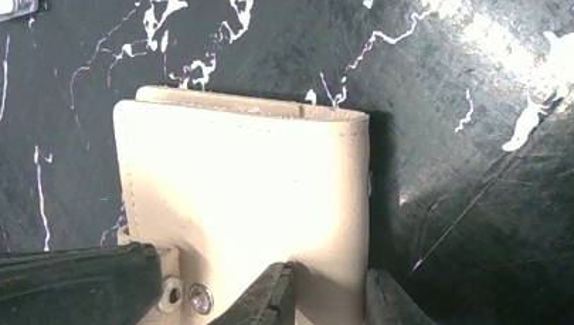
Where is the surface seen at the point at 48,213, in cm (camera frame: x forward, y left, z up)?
(23.4, 8.8, -1.9)

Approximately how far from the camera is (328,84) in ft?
0.484

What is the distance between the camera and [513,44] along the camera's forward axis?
0.391 ft

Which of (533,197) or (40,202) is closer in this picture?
(533,197)

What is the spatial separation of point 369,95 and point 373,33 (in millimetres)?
14

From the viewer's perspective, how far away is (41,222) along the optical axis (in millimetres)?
238

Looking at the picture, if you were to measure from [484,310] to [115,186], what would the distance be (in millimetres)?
126

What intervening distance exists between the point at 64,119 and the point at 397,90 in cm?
12.7

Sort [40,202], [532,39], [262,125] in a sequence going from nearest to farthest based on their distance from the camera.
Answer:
[532,39]
[262,125]
[40,202]

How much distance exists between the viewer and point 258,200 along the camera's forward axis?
14.9 centimetres

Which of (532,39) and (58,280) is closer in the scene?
(532,39)

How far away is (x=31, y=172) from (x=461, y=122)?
16.9 cm

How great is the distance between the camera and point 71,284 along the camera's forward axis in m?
0.146

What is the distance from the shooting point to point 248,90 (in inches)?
6.42

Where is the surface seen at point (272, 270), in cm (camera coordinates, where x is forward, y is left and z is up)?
(14.1, 0.3, -2.5)

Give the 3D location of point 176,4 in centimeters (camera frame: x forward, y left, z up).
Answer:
(17.3, 3.0, 4.2)

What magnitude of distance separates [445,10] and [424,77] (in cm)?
1.4

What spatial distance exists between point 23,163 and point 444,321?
0.560 ft

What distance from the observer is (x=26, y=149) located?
235 millimetres

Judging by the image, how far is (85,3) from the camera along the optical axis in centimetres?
19.7

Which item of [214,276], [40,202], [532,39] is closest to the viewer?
[532,39]

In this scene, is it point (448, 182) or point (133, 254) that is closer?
point (448, 182)

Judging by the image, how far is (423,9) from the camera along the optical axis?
129 millimetres
